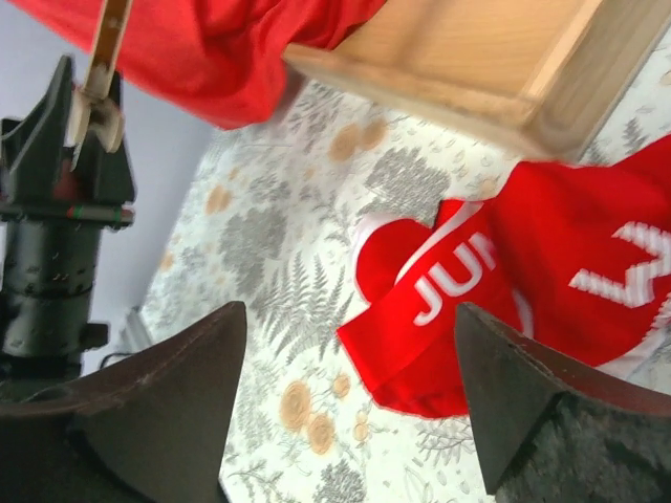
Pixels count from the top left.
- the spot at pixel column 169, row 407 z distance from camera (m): 0.09
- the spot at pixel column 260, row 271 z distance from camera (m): 0.48
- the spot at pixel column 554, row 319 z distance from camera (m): 0.20
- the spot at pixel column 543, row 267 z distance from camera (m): 0.20
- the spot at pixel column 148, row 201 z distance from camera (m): 0.75
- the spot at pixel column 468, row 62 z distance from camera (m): 0.32
